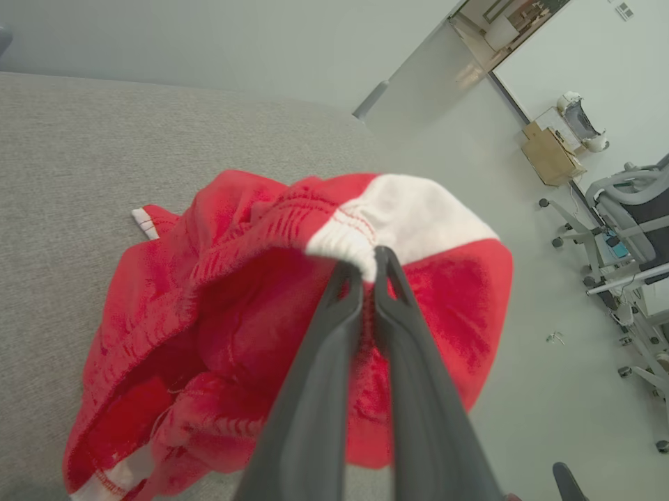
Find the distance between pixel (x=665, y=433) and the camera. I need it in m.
around 1.967 metres
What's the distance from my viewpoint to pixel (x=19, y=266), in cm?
around 20.5 centimetres
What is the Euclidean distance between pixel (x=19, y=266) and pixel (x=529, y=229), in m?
around 2.530 metres
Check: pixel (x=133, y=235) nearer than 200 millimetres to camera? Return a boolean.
false
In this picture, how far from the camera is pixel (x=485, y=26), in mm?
around 3702 millimetres
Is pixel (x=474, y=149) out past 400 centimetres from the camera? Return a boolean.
false
